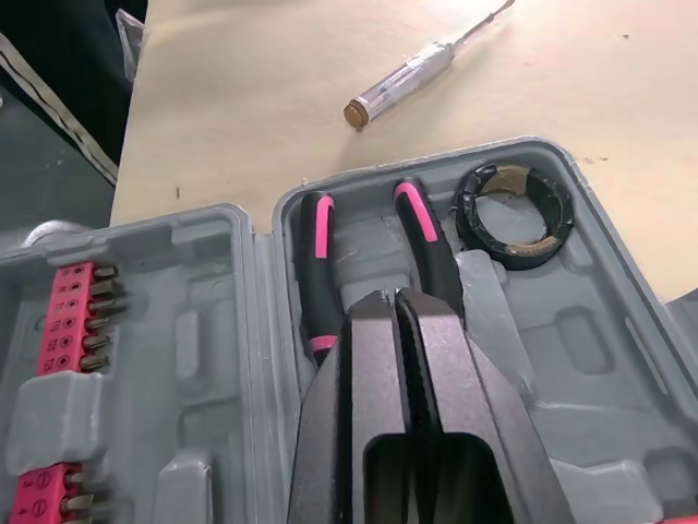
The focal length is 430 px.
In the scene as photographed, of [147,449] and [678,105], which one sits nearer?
[147,449]

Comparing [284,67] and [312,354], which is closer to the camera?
[312,354]

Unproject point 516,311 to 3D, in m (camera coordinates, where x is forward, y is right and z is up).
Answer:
(0.153, 0.059, -0.019)

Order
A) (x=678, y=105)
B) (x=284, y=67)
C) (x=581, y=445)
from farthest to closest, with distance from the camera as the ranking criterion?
(x=284, y=67)
(x=678, y=105)
(x=581, y=445)

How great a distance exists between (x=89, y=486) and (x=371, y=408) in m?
0.133

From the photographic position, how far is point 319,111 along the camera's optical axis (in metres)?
0.233

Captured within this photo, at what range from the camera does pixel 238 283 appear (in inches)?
6.19

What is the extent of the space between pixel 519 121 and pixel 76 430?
9.05 inches

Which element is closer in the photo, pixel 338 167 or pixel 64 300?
pixel 64 300

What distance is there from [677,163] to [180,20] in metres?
0.309

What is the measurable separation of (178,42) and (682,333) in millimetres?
312

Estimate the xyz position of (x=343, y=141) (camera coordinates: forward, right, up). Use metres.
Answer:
(0.221, -0.004, 0.061)

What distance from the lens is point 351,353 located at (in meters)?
0.070

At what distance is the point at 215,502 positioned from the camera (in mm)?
131

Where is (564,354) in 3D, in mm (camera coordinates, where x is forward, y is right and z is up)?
(145, 73, -32)

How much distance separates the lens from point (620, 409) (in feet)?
0.438

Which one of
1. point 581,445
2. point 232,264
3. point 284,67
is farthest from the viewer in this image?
point 284,67

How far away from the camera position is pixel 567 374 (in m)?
0.141

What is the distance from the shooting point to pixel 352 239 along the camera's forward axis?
7.17 inches

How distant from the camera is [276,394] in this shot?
0.466 feet

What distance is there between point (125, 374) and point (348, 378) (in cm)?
12.8

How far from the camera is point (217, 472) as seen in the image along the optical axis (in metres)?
0.136

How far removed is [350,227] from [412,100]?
9.1cm
